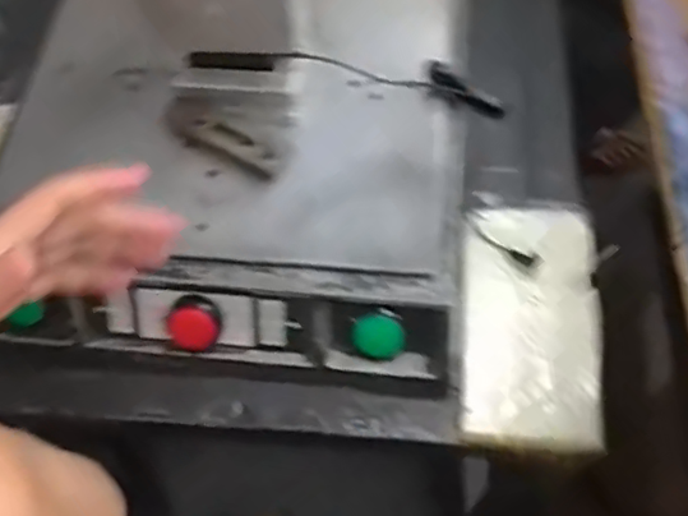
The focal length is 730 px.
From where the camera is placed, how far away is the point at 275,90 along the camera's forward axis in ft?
1.836

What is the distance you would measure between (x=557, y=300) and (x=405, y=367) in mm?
138

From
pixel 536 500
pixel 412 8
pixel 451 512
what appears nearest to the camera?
pixel 412 8

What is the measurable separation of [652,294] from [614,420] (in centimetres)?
15.4

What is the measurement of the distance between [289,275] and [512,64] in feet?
0.984

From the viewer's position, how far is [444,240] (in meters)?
0.541

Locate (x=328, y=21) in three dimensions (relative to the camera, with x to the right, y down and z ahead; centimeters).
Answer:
(-1.3, -20.2, 62.1)

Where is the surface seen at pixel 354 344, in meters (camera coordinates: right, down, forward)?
(0.008, 0.065, 0.548)

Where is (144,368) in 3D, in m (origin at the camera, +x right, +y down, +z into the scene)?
(-0.156, 0.086, 0.566)

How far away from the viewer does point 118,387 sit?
1.857 ft

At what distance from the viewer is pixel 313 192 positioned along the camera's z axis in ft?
1.810

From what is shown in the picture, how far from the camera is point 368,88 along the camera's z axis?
0.589 m

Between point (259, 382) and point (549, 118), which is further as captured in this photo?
point (549, 118)

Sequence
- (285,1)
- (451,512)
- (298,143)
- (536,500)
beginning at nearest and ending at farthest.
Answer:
1. (285,1)
2. (298,143)
3. (536,500)
4. (451,512)

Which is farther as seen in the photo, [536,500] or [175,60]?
[536,500]

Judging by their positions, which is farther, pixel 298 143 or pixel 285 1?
pixel 298 143

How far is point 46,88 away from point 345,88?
26.2cm

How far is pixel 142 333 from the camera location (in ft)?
1.877

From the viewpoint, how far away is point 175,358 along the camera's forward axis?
56.6 centimetres

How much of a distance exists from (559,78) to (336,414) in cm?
38.9

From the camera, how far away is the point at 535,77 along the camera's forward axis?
26.68 inches

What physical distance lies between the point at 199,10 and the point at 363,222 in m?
0.191

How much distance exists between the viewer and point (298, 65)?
1.859 feet
